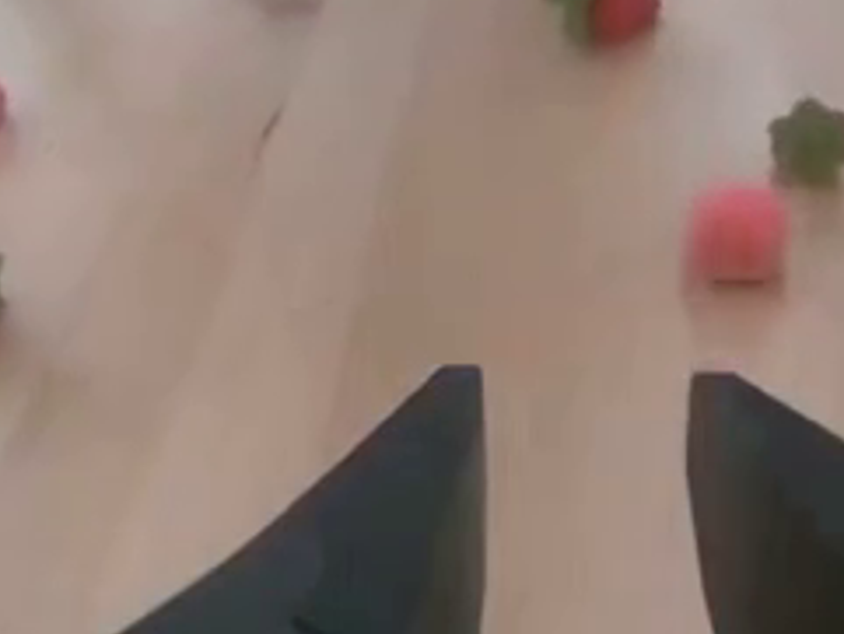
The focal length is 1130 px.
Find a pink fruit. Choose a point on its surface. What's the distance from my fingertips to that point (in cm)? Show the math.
Where the fingertips would meet: at (585, 456), depth ≈ 10.9 cm
Pink fruit: at (737, 229), depth ≈ 33.1 cm
Ahead = object depth − fingertip depth = 33.1 − 10.9 = 22.2 cm
Right of the fingertips ≈ 6.6 cm
Down from the fingertips ≈ -2.9 cm
Straight-line distance = √(ahead² + right² + down²) = √(22.2² + 6.6² + (-2.9)²) = 23.3 cm
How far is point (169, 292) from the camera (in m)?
0.370
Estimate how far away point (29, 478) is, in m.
0.319
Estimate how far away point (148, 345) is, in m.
0.353
